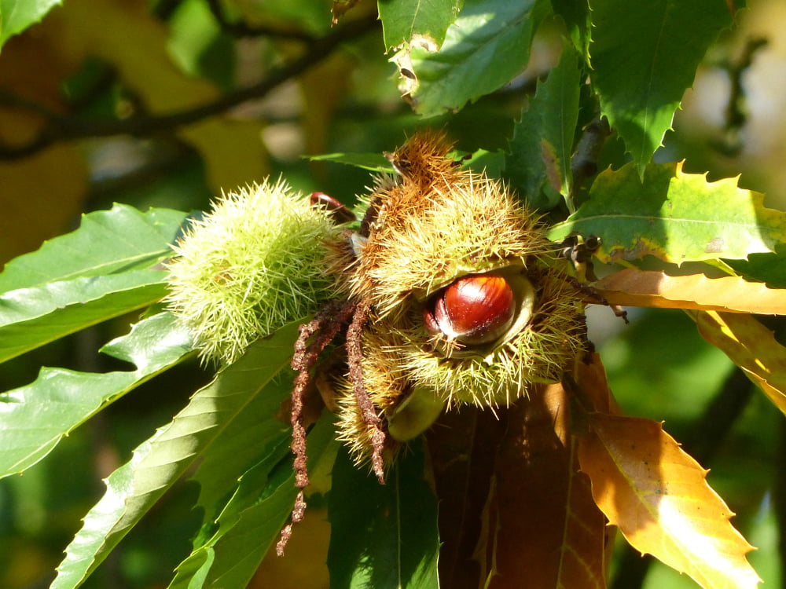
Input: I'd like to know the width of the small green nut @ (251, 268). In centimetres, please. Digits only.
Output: 5.0
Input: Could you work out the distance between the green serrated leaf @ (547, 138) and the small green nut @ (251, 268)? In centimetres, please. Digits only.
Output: 9.2
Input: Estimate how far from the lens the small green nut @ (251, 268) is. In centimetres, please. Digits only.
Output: 35.8
